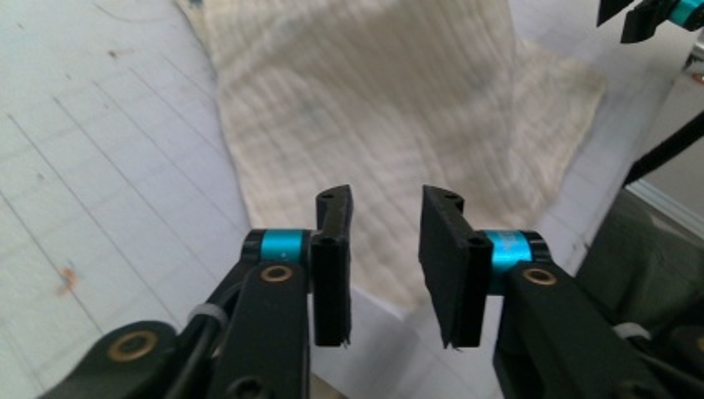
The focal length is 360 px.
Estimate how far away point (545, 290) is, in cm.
6.6
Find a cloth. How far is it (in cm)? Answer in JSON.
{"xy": [367, 122], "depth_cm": 18.1}
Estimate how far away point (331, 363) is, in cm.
13.2
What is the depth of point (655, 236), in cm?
29.7
